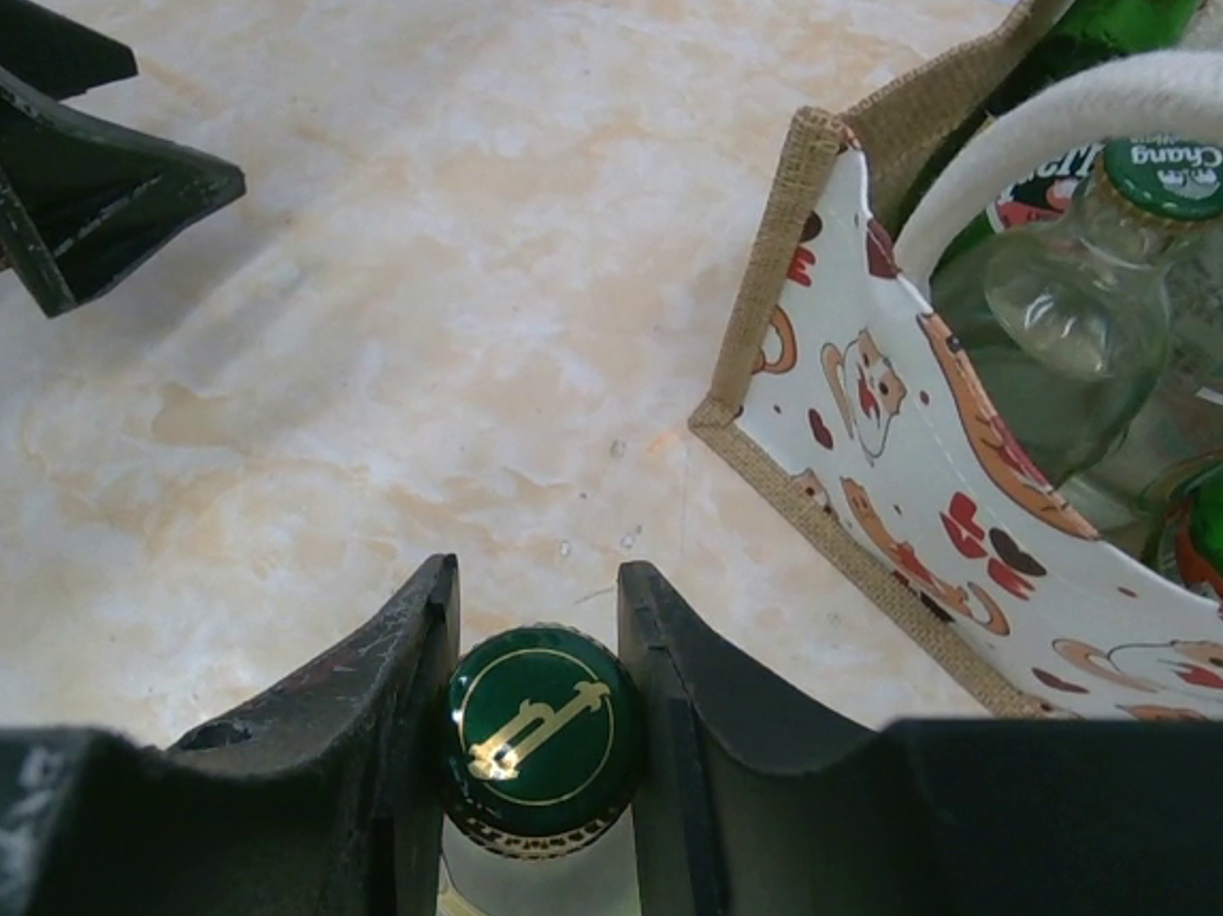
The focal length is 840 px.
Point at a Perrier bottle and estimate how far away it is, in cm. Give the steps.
Position in the image: (540, 723)
Opposite edges: (443, 798), (628, 800)
Size in the image = √((628 − 443)² + (800 − 798)²) = 185 px
True size ≈ 2.4 cm
Distance = focal length × true size / size in the image = 840 × 2.4 / 185 = 10.9 cm
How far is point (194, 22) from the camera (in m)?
0.460
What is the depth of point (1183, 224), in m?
0.168
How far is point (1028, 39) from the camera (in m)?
0.228
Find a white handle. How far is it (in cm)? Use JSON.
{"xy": [1189, 94], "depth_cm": 9.3}
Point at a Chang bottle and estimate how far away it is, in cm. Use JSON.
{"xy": [1057, 307], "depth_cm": 20.1}
